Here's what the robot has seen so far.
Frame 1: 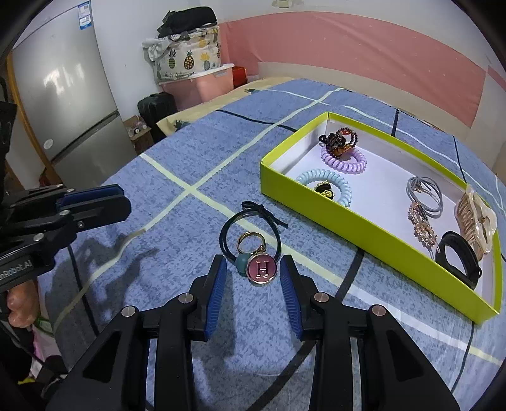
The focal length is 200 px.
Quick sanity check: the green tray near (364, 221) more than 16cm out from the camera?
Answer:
no
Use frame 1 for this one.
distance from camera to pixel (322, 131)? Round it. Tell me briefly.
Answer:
22cm or so.
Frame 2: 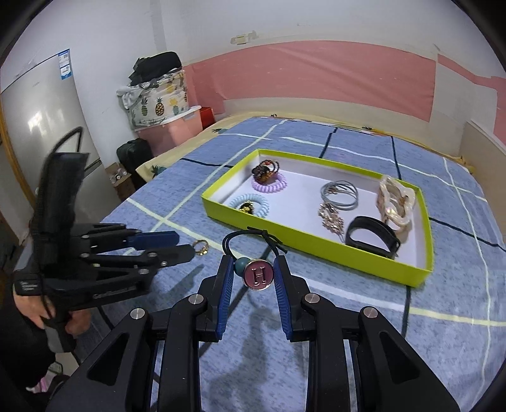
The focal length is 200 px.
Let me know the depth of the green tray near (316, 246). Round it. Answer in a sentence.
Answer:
It's roughly 18cm from the lens.
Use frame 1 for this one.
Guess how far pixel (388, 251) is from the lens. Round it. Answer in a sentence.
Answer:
The camera is 11cm from pixel (388, 251).
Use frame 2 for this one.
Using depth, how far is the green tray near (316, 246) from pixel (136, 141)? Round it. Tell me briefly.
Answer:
About 162cm.
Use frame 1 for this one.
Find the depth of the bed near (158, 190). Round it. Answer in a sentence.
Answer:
I'd say 19cm.
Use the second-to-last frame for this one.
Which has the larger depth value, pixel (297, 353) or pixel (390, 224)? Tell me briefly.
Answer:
Pixel (390, 224), I'd say.
